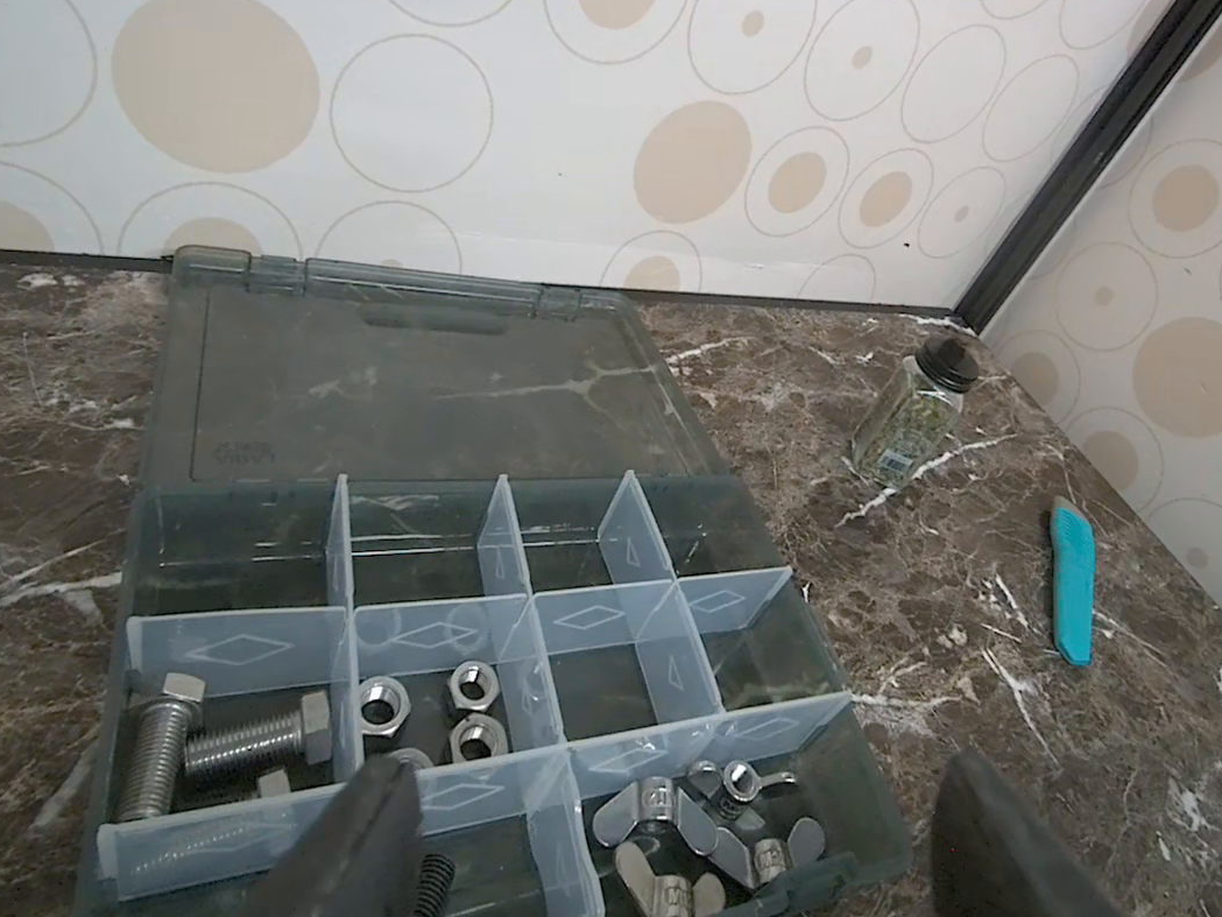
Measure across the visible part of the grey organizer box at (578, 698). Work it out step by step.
True span ~ 30.8 cm
Edges: (115, 647), (860, 729)
Span in the image = sqrt((860 - 115)**2 + (729 - 647)**2) = 749 px
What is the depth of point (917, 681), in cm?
46.5
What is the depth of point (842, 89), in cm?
65.0
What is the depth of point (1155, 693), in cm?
54.0
